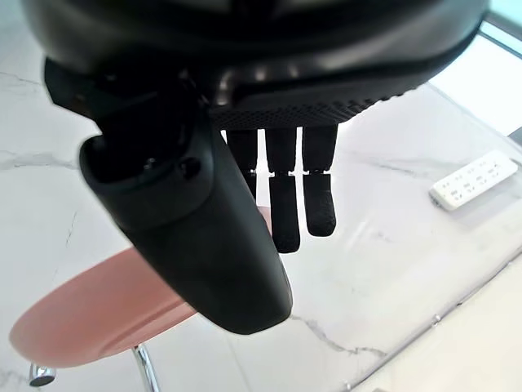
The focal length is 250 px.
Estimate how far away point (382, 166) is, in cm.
69.3
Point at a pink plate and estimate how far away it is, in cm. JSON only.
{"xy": [99, 314], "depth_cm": 14.0}
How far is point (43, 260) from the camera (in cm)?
54.9
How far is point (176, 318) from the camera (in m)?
0.150
